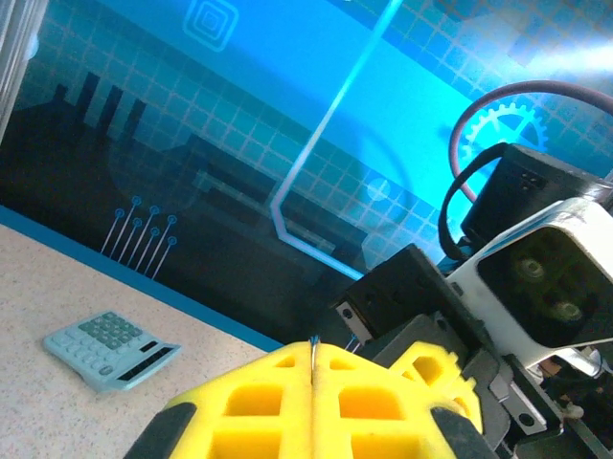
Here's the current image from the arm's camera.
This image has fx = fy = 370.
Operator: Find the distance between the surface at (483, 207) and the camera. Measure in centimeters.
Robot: roughly 21.6 cm
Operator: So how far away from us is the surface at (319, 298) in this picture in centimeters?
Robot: roughly 77.1 cm
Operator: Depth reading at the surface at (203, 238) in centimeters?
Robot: roughly 72.4 cm
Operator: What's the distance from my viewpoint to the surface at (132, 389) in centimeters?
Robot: roughly 50.3 cm
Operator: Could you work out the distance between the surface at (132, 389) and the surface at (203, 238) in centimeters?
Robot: roughly 30.1 cm
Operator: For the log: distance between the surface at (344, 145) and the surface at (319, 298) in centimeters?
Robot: roughly 31.4 cm
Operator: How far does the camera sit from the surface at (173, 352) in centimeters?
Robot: roughly 55.3 cm
